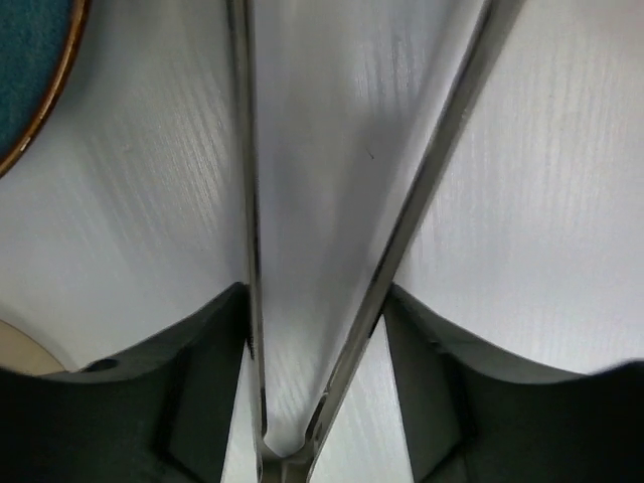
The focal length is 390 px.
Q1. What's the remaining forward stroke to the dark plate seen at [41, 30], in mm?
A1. 15 mm.

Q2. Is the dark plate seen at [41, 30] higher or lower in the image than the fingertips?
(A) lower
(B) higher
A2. (B) higher

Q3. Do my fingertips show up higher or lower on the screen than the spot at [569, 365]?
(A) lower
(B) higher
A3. (B) higher

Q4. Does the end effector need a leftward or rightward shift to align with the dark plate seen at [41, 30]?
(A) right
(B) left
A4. (B) left

